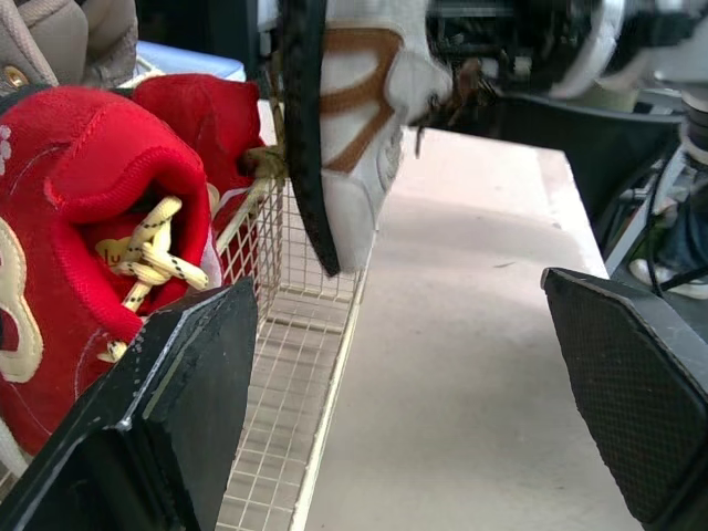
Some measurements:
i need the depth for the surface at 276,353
About 0.318m.

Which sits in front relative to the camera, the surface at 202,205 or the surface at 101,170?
The surface at 101,170.

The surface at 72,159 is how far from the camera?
About 0.116m.

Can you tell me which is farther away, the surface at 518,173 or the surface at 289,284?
The surface at 518,173.

